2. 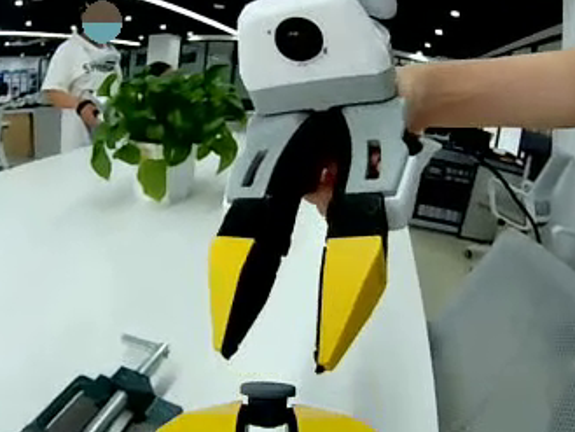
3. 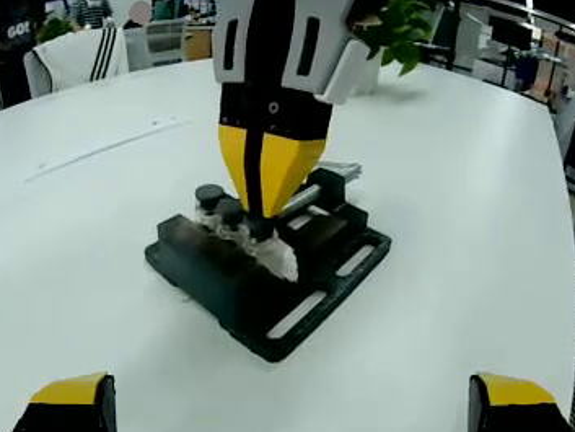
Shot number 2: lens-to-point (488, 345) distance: 13 in
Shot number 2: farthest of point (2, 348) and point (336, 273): point (2, 348)
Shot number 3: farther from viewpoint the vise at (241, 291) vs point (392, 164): point (392, 164)
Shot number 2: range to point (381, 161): 6 in
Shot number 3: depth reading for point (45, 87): 31 in
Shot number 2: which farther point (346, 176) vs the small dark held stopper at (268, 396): point (346, 176)
